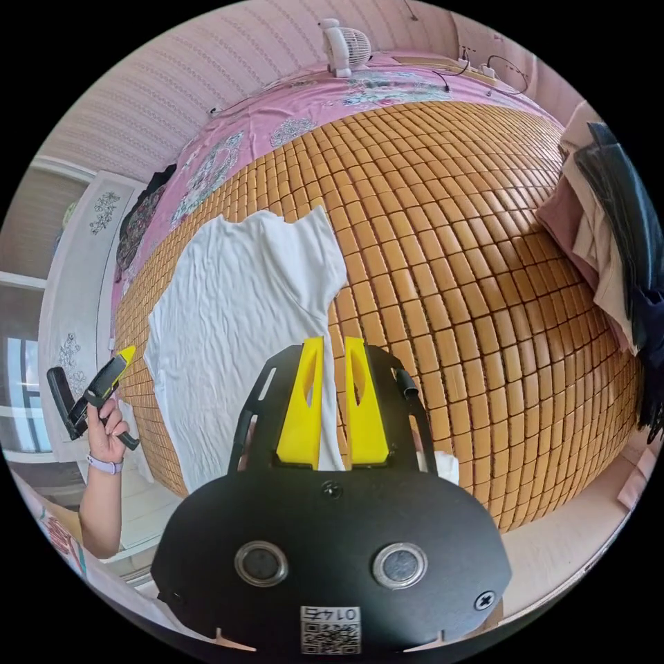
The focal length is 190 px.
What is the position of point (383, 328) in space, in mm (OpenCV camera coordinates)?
(57, -12, 215)

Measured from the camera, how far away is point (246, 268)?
0.30 m

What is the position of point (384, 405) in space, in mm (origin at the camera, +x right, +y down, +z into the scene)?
(21, 27, 73)

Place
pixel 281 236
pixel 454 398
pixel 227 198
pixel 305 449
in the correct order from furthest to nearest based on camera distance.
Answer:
pixel 227 198, pixel 281 236, pixel 454 398, pixel 305 449

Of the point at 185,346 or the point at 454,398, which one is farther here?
the point at 185,346

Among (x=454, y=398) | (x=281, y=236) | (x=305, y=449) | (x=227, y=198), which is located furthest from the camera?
(x=227, y=198)

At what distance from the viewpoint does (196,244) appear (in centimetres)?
34.6

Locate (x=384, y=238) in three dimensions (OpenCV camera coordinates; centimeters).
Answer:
(6.4, -12.6, 22.1)

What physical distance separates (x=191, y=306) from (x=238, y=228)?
192 millimetres

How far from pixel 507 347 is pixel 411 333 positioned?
4.62 inches

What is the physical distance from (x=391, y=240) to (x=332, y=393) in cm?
20.3

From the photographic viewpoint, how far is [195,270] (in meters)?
0.35

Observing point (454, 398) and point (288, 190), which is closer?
point (454, 398)

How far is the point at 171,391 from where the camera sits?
1.186 ft

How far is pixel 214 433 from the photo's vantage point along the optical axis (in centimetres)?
30.1

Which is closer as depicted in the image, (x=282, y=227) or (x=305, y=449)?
(x=305, y=449)

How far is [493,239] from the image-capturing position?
17.5cm

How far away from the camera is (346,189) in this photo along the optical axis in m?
0.24

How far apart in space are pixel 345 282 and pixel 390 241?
0.08 meters

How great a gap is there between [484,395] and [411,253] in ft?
0.61

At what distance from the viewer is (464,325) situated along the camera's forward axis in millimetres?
184

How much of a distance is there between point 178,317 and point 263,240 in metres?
0.28

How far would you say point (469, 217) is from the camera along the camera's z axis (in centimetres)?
18.5
